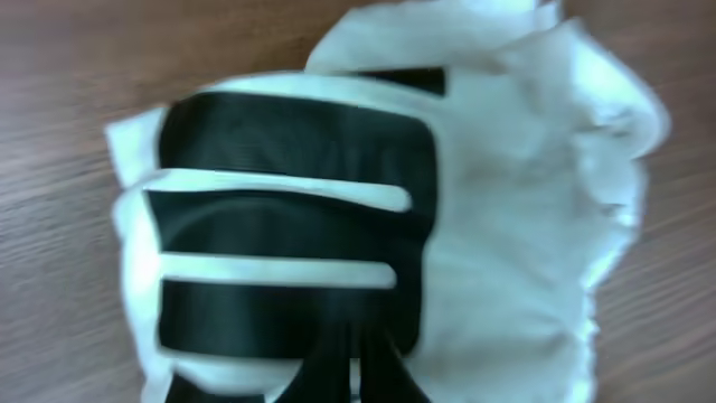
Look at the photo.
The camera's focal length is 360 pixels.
- Tell me the distance between the camera and the spot at pixel <104, 382>. Tell me briefly.
- Estimated at 6.1 inches.
- How far is the spot at pixel <253, 161> from where the picture was taken? Tell me briefly.
- I'd estimate 4.4 inches.
- How far off is the spot at pixel <302, 38> from whoever took this picture? Tell me briefly.
- About 6.1 inches from the camera.
- What's the z-distance of the spot at pixel <213, 303> from the camera? Tell me briefly.
- The spot at pixel <213, 303> sits about 4.1 inches away.
- Of the spot at pixel <658, 224> and the spot at pixel <203, 373>, which has the smaller depth? Tell me briefly.
- Closer: the spot at pixel <203, 373>
